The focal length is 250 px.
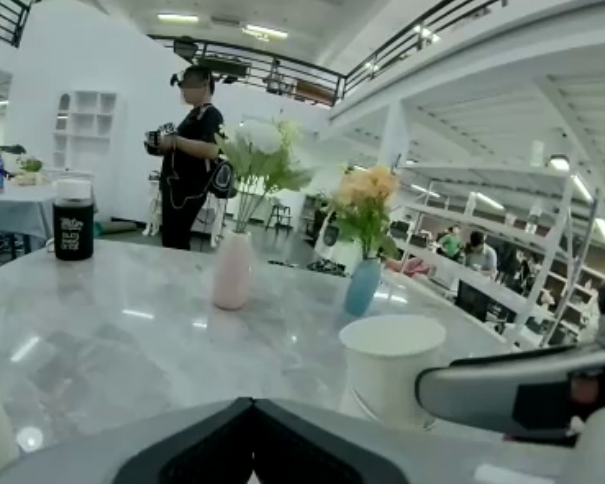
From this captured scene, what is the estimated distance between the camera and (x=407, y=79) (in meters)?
2.839

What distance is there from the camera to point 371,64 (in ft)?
13.655

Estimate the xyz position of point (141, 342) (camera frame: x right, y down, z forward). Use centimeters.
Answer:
(-18.9, 11.7, 23.9)

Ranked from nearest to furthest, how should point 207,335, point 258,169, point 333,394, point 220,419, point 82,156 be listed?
1. point 220,419
2. point 333,394
3. point 207,335
4. point 258,169
5. point 82,156

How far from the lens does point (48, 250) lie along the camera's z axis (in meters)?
0.360

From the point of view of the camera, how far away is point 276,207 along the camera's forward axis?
5.677 m

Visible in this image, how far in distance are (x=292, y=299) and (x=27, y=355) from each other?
0.441 m

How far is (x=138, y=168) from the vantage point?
9.704ft

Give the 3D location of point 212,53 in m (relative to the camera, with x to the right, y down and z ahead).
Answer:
(-1.635, -3.914, 4.292)

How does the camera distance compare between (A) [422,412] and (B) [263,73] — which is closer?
(A) [422,412]

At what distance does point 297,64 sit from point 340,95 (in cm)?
109.5

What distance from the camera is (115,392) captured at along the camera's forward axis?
0.161 m

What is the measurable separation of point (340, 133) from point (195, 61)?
10.572 ft

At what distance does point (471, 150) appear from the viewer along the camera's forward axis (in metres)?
3.741

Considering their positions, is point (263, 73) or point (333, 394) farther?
point (263, 73)

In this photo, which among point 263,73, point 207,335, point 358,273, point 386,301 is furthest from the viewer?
point 263,73

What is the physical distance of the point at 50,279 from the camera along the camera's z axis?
0.912 feet

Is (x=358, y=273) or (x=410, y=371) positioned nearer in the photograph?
(x=410, y=371)

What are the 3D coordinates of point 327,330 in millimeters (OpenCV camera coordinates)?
(45, 149, 409)

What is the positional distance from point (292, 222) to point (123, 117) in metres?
4.071

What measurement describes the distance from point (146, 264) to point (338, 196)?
416mm

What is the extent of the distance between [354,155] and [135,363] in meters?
6.181

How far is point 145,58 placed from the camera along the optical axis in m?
2.685
